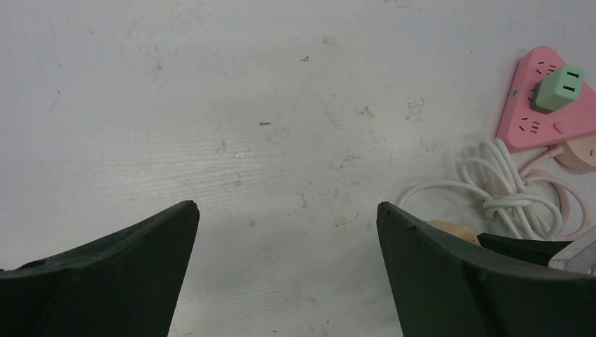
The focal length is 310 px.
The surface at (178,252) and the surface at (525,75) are 46 centimetres apart.
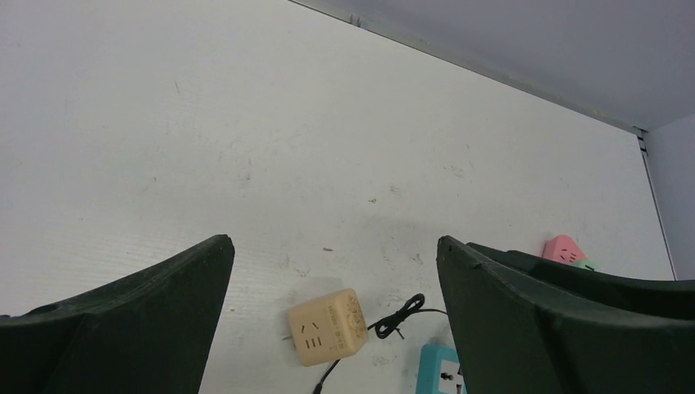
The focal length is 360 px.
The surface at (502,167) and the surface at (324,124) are 31 centimetres apart.
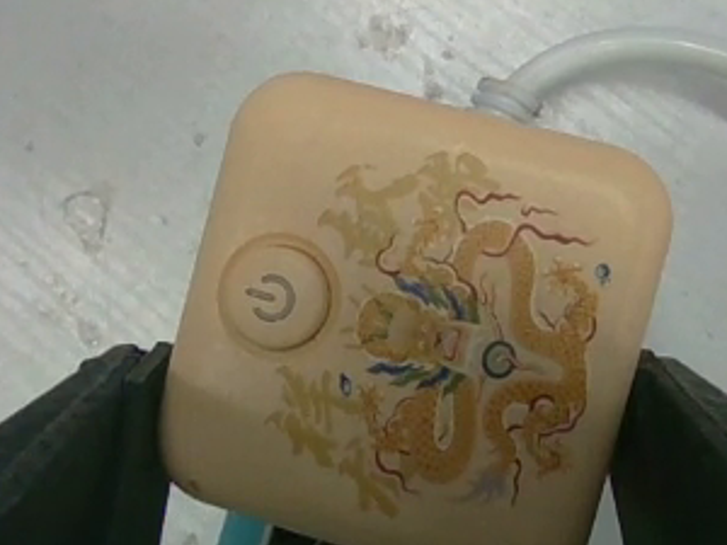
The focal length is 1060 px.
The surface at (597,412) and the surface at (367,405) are 3 centimetres apart.
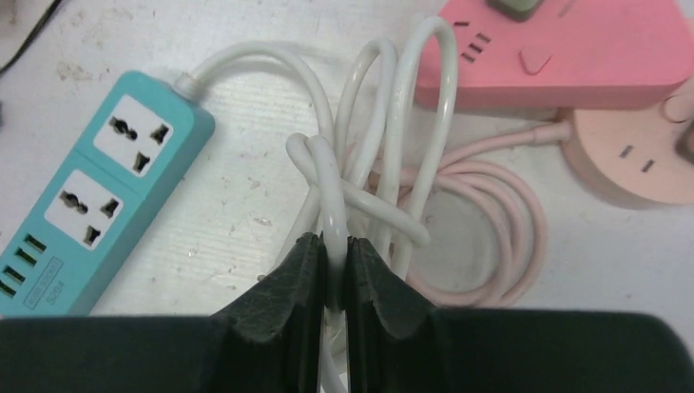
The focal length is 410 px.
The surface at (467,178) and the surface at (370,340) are 20 centimetres apart.
